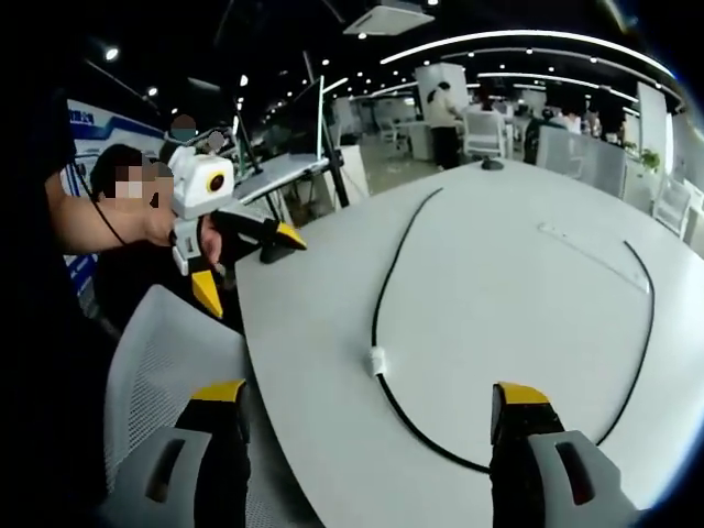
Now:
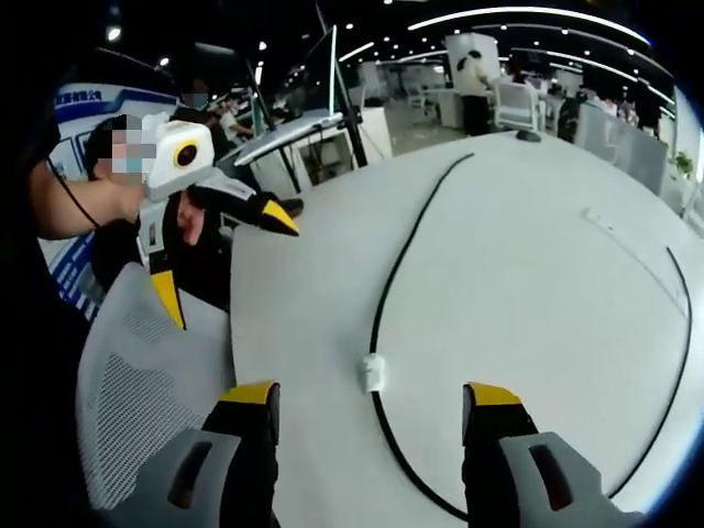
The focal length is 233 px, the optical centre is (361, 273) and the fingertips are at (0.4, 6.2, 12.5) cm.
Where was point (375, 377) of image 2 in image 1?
[378, 363]
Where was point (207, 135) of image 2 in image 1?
[231, 168]
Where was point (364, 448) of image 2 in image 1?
[375, 418]
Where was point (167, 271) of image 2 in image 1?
[207, 270]
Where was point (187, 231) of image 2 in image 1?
[208, 251]
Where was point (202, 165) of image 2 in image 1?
[227, 192]
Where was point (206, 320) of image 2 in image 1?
[223, 339]
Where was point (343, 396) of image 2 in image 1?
[352, 381]
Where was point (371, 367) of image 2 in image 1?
[374, 356]
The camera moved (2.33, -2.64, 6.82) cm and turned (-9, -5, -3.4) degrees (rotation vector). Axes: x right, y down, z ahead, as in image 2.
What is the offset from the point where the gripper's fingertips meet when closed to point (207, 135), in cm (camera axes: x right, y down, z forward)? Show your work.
Same point in image 1: (231, 168)
Lens distortion: too large to triangulate
Depth ~ 15.1 cm
Right of the camera ~ -14.2 cm
Down from the camera ~ -12.7 cm
Offset = (right, down, depth) - fingertips = (-14.2, -12.7, 15.1) - (0.4, 6.2, 12.5) = (-14.6, -18.9, 2.6) cm
If I closed now, would that point be between the fingertips? no
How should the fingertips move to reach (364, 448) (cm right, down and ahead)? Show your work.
Same point in image 1: (375, 418)
Lens distortion: too large to triangulate
Depth ~ 14.5 cm
Right of the camera ~ 0.2 cm
Down from the camera ~ 13.7 cm
Offset = (right, down, depth) - fingertips = (0.2, 13.7, 14.5) - (0.4, 6.2, 12.5) = (-0.2, 7.5, 2.0) cm
If I closed now, would that point be between the fingertips? no
